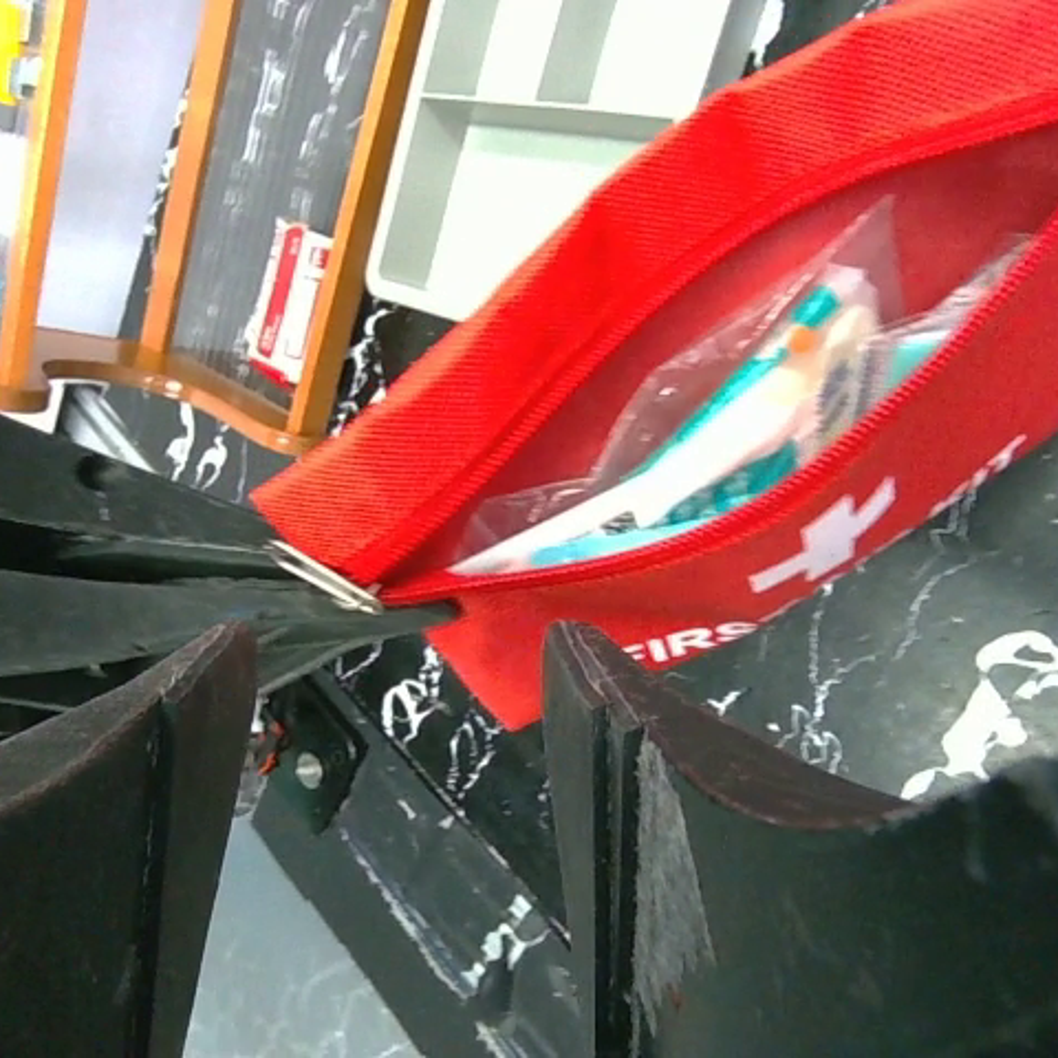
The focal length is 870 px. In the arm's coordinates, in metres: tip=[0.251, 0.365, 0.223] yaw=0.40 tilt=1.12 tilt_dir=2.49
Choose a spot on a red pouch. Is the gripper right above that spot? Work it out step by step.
Red pouch: at (995, 115)
Where the gripper would land: (830, 595)
Gap right in the image ≈ 0.078 m
Gap up in the image ≈ 0.087 m
Image right, in the arm's axes = (cos(yaw), sin(yaw)) = (cos(0.40), sin(0.40)) = (0.921, 0.389)
Image up, in the arm's axes = (-sin(yaw), cos(yaw)) = (-0.389, 0.921)
Move = gap right * image right + gap up * image up = 0.078 * (0.921, 0.389) + 0.087 * (-0.389, 0.921) = (0.038, 0.110) m
New position = tip + move = (0.251, 0.365) + (0.038, 0.110) = (0.289, 0.475) m
Length of the move = sqrt(0.038^2 + 0.110^2) = 0.116 m
Lined up (within 0.02 m)? 0.116 >= 0.02, so no
